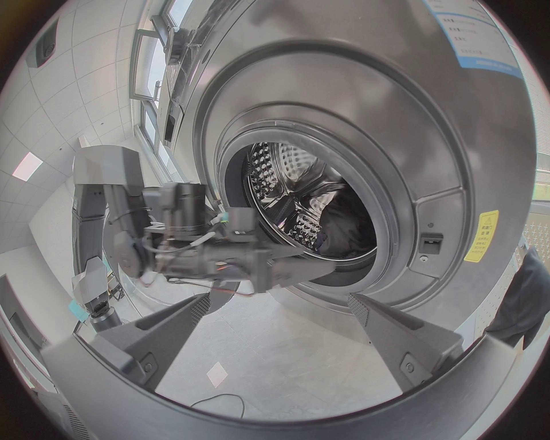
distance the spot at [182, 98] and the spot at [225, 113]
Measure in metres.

0.095

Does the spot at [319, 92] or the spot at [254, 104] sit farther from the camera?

spot at [254, 104]

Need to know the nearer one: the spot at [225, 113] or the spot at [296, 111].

spot at [296, 111]

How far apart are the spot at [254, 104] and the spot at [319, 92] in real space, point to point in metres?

0.074

